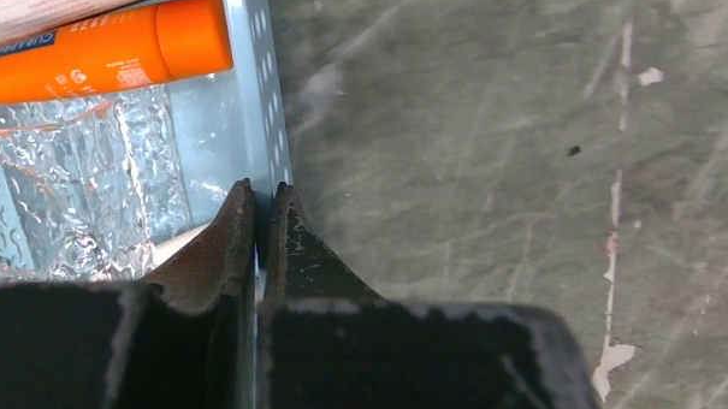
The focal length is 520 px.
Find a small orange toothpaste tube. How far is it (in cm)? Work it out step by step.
Position in the image: (126, 49)
Edges: (32, 37), (44, 99)
Size in the image = sqrt((44 - 32)^2 + (99 - 37)^2) = 63 px
Actual size: about 2.4 cm
Distance from the camera = focal length * actual size / size in the image = 520 * 2.4 / 63 = 19.8 cm
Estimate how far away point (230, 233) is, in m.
0.102
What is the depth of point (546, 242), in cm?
21.6
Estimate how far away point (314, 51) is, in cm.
20.6
